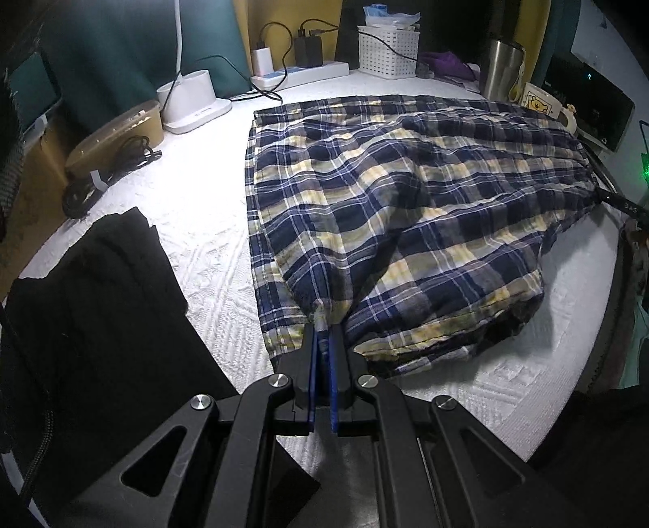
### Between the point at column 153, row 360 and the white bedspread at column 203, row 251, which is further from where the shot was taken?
I think the white bedspread at column 203, row 251.

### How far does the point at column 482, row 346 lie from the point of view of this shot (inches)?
Looks like 4.8 inches.

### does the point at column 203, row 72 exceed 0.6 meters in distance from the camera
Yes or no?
No

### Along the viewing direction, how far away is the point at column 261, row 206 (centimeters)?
17.5 centimeters or so.

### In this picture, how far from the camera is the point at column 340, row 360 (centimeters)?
9.0 centimeters.

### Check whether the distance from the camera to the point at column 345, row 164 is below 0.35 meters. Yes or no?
Yes

